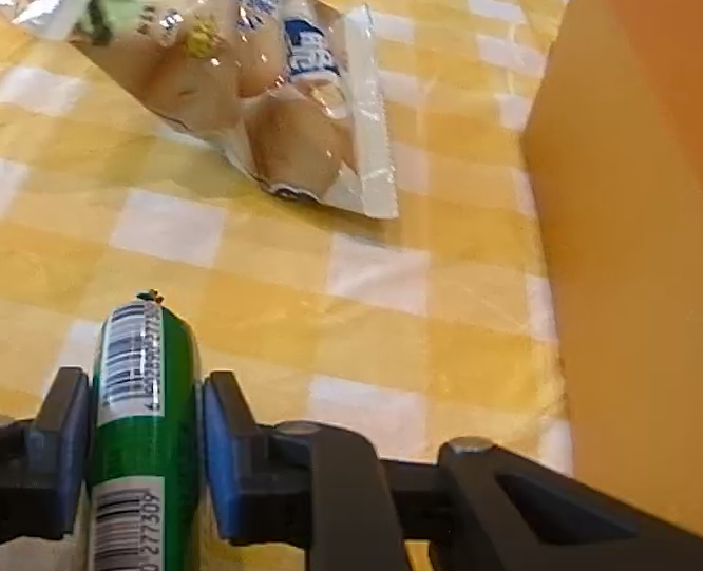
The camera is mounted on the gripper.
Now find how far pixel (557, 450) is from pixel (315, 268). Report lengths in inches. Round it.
approx. 3 in

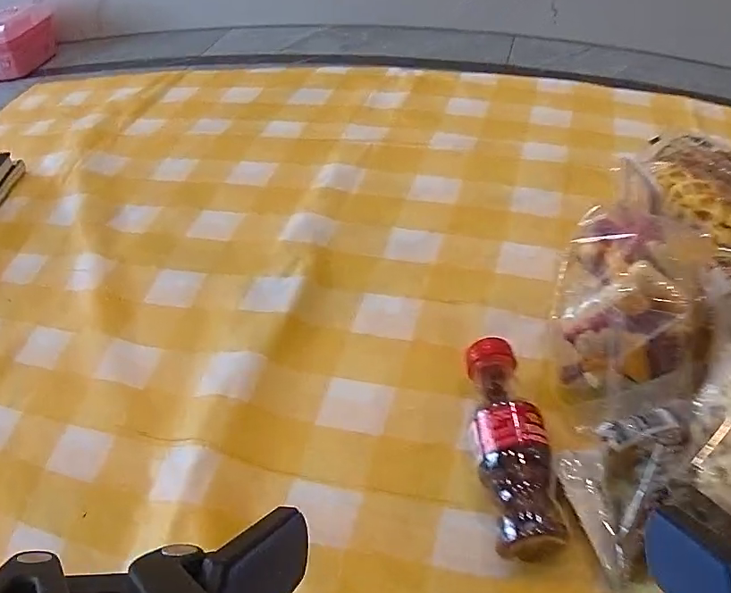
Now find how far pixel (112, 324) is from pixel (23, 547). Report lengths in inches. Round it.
approx. 5 in

